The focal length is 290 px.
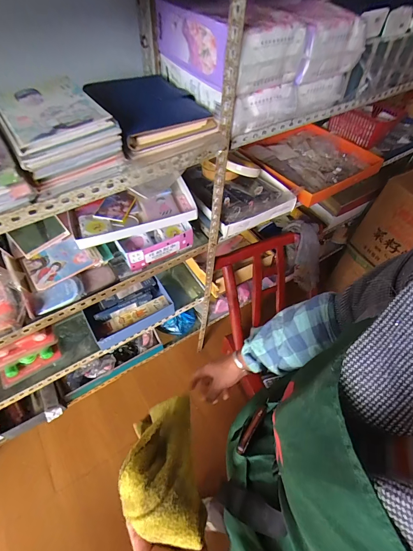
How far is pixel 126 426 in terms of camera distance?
1238 millimetres

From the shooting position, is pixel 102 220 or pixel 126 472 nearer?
pixel 126 472

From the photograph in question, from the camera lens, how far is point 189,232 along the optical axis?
28.97 inches

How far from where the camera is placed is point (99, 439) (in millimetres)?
1203

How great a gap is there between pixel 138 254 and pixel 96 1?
494 mm

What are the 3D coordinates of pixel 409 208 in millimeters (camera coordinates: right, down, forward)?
(742, -245, 1064)

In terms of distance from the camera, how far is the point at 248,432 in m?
0.419

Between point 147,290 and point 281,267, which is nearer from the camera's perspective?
point 147,290

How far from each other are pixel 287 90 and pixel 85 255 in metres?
0.548

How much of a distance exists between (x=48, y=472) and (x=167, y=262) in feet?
3.297

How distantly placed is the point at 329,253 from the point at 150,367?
1037 millimetres

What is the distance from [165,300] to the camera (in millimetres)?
950

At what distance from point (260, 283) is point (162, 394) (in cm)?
69.6

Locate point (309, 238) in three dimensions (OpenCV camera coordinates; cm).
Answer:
(33.8, -12.2, 95.3)

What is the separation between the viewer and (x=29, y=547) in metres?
0.990

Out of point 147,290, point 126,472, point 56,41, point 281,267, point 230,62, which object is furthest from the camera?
point 281,267

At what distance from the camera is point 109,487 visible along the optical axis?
114.3 cm

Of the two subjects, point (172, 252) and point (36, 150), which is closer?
point (36, 150)

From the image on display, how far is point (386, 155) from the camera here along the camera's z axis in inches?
41.85

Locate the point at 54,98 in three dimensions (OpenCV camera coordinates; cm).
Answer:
(-24.3, -28.3, 46.6)

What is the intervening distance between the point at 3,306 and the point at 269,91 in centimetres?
67.5

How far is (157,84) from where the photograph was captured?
0.566 meters

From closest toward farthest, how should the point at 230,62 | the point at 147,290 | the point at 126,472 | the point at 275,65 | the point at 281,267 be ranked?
the point at 126,472, the point at 230,62, the point at 275,65, the point at 147,290, the point at 281,267
